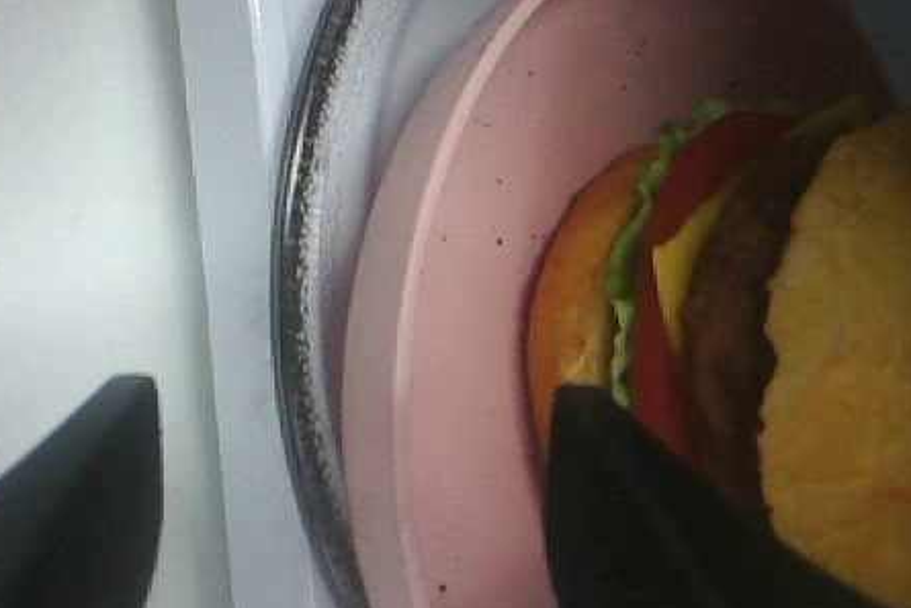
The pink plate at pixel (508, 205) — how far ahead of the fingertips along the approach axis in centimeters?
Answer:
Estimated 9.3 centimetres.
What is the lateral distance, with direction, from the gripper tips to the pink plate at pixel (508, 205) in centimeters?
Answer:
Just about 3.1 centimetres right.
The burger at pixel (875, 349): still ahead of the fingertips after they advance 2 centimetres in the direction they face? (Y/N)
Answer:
Y
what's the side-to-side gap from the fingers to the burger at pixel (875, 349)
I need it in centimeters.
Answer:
Maybe 7.8 centimetres right.
